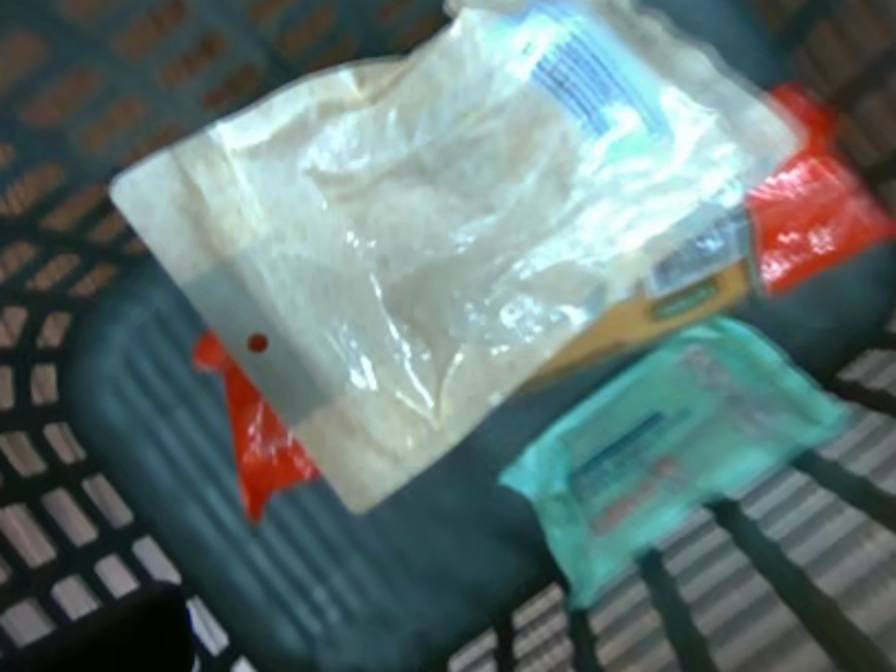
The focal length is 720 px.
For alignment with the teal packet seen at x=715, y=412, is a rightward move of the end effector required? yes
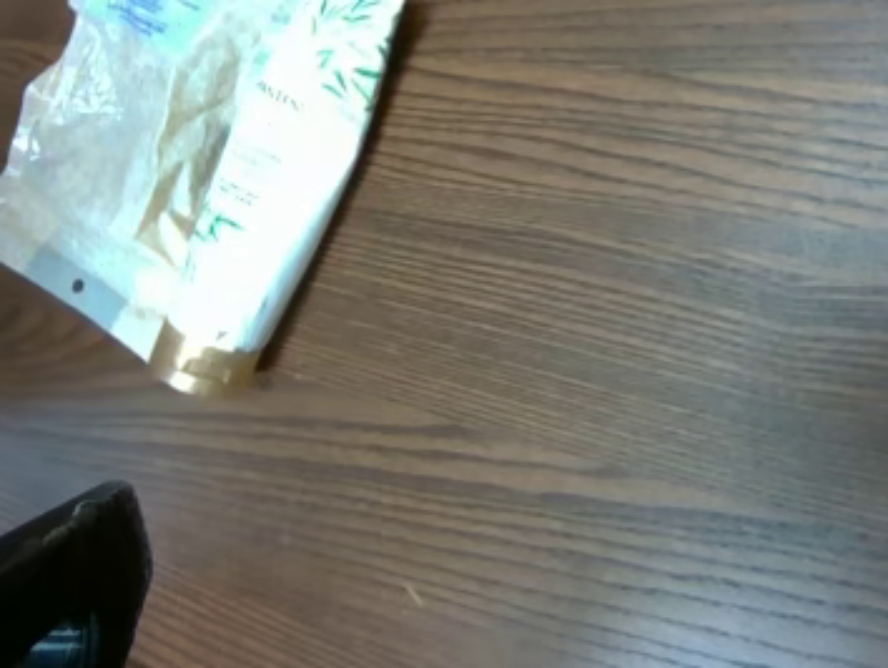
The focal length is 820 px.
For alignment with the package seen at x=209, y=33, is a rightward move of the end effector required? no
